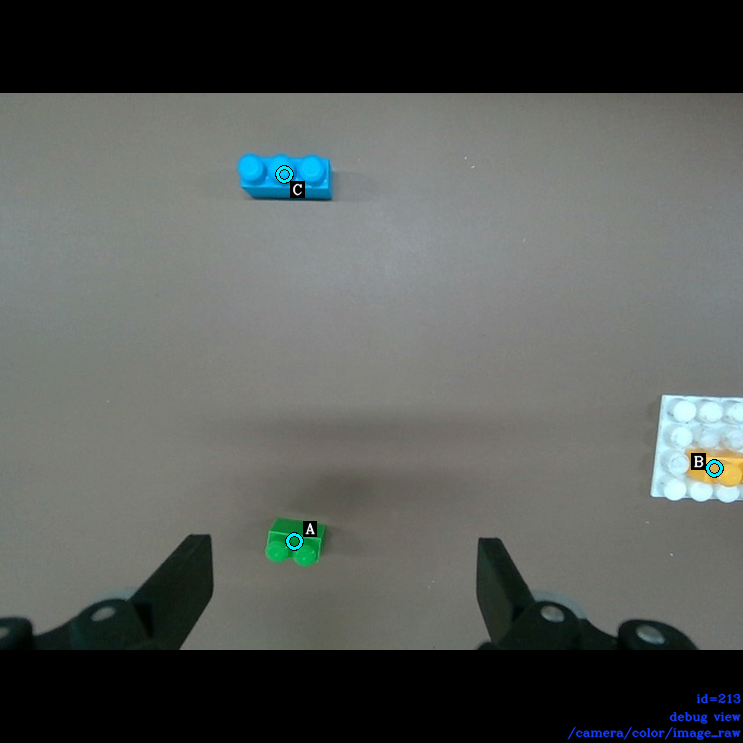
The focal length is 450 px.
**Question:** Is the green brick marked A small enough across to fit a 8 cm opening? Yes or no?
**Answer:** Yes

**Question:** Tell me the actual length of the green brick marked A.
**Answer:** Somewhere around 6.5 cm.

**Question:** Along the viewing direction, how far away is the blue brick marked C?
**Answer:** Somewhere near 46.0 cm.

